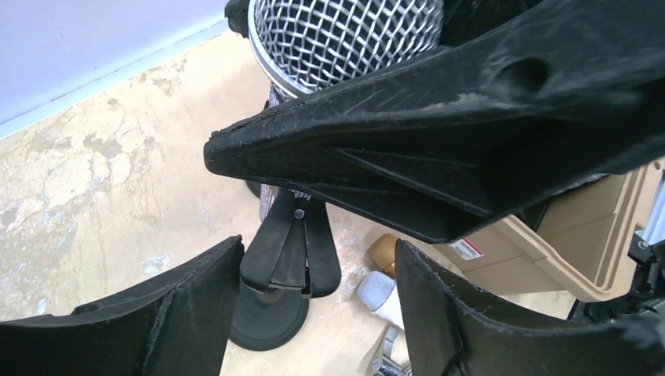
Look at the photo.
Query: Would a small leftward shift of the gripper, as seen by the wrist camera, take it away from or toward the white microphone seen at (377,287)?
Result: away from
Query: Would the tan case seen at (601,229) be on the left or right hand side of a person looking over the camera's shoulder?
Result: right
